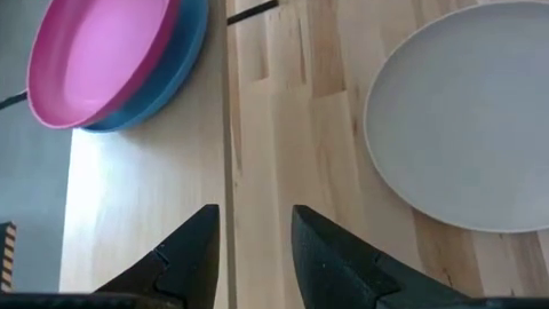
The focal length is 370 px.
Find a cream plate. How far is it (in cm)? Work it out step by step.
Position in the image: (487, 120)
Edges: (476, 6), (476, 229)
Apparent size = 229 − 6 = 223 px
Real size ≈ 21.0 cm
Depth = focal length × real size / apparent size = 370 × 21.0 / 223 = 34.8 cm
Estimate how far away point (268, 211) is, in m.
0.427
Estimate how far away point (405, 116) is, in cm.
36.9
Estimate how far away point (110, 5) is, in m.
0.366
